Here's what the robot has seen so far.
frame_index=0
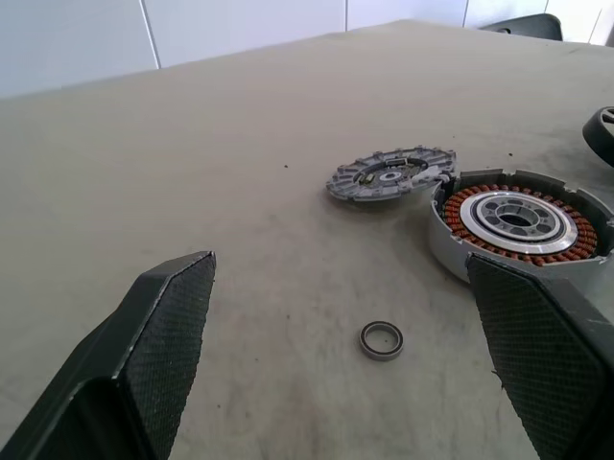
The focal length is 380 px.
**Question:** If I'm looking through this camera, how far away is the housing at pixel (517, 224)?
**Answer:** 20.3cm or so.

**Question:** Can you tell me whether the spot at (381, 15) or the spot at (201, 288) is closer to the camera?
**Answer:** The spot at (201, 288) is nearer the lens.

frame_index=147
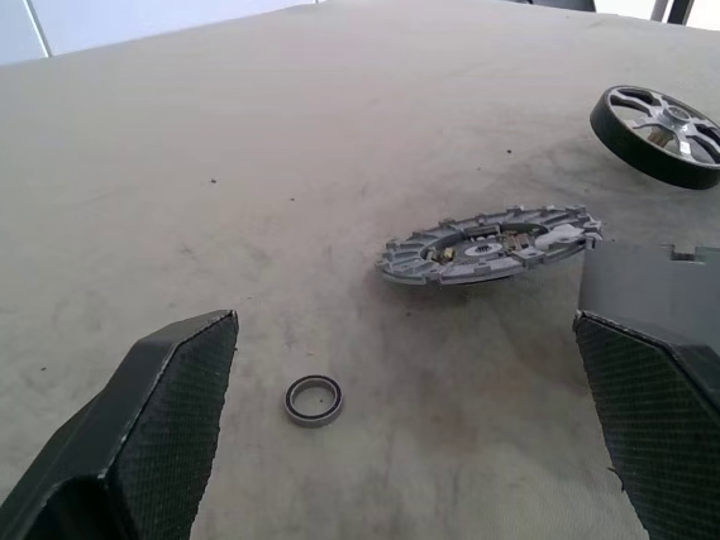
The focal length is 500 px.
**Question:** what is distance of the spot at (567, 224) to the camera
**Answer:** I'd estimate 20.5cm.

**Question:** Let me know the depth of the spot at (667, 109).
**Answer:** Somewhere near 28.0cm.

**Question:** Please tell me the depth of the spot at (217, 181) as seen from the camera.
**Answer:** Maybe 29.9cm.

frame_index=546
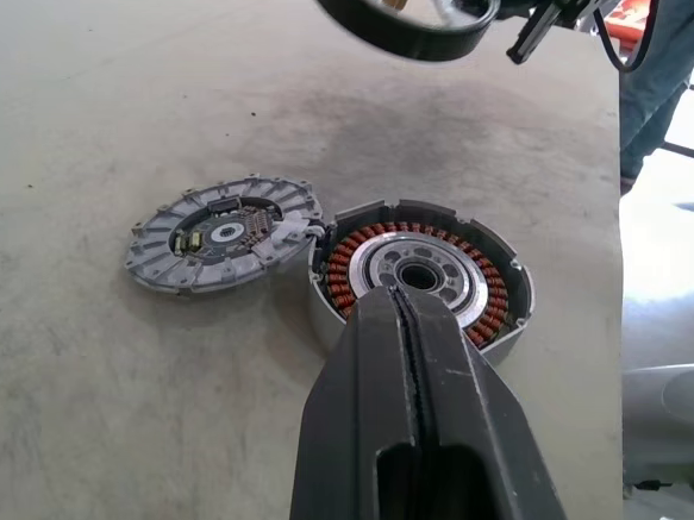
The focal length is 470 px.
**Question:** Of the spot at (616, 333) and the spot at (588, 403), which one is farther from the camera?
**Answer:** the spot at (616, 333)

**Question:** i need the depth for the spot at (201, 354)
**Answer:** The camera is 17.8cm from the spot at (201, 354).

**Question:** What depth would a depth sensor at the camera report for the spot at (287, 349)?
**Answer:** Maybe 18.5cm.

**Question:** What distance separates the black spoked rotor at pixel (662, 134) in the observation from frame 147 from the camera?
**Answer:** 27.2cm, roughly.

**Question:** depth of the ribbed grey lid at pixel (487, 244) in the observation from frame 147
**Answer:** Looks like 20.9cm.

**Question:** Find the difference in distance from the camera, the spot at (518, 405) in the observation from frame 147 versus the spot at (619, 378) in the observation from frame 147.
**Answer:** 7.5cm.

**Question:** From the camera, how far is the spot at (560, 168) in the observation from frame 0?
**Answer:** 28.3cm from the camera.

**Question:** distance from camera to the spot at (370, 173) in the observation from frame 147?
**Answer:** The camera is 29.7cm from the spot at (370, 173) in the observation from frame 147.

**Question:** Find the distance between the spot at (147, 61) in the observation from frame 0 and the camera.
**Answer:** 57.3cm, roughly.

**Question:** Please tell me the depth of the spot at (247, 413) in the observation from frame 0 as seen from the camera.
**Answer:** Somewhere near 14.7cm.

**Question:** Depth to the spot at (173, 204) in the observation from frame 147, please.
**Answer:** The spot at (173, 204) in the observation from frame 147 sits about 27.9cm away.

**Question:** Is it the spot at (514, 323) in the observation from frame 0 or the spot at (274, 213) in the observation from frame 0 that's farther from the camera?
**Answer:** I think the spot at (274, 213) in the observation from frame 0.

